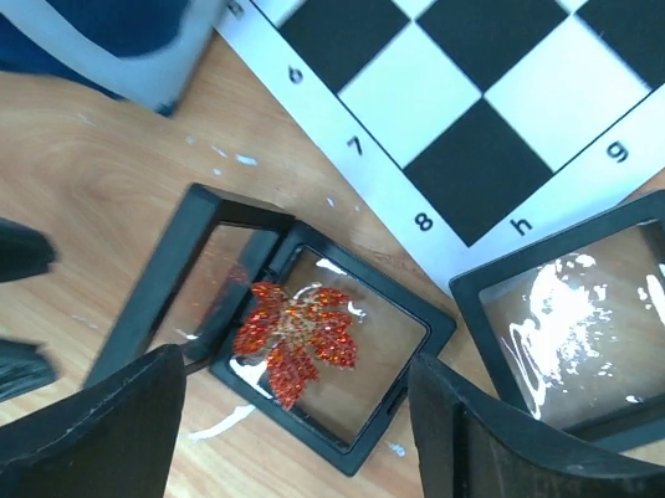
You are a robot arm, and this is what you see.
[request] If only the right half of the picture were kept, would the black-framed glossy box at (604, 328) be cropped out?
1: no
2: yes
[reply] 1
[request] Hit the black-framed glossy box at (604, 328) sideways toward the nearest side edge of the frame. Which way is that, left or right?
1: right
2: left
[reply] 1
